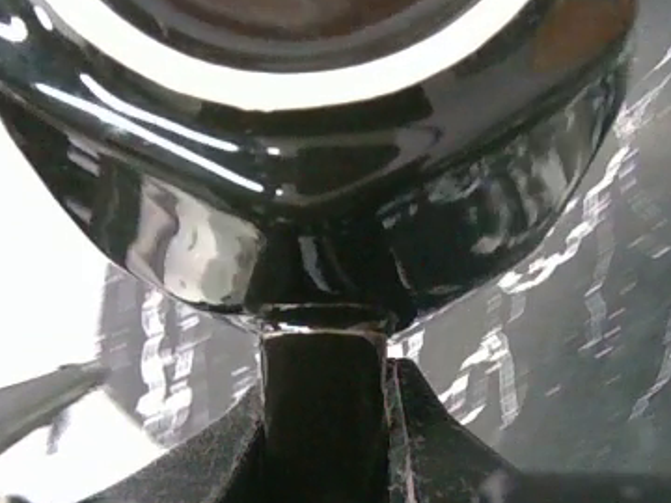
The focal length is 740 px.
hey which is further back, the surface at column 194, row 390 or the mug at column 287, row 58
The surface at column 194, row 390

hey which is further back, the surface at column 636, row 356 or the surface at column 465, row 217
The surface at column 636, row 356

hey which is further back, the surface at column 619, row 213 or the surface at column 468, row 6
The surface at column 619, row 213

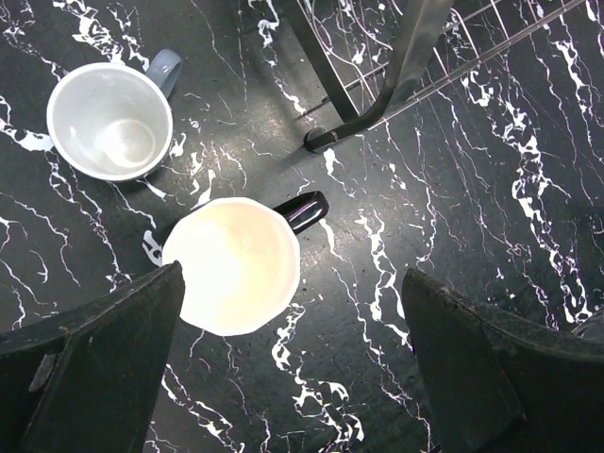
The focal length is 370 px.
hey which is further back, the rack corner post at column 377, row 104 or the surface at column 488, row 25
The surface at column 488, row 25

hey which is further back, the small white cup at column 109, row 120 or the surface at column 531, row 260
The surface at column 531, row 260

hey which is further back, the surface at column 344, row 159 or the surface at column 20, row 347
The surface at column 344, row 159

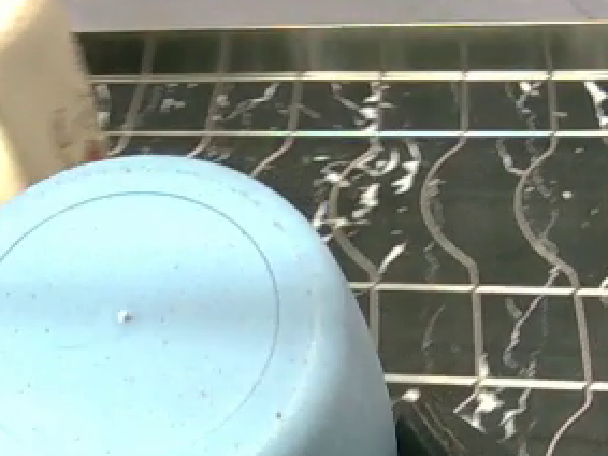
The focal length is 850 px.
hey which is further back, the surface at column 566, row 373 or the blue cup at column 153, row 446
The surface at column 566, row 373

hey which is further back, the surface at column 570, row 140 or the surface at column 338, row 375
The surface at column 570, row 140

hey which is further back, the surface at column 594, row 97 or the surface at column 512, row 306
The surface at column 594, row 97

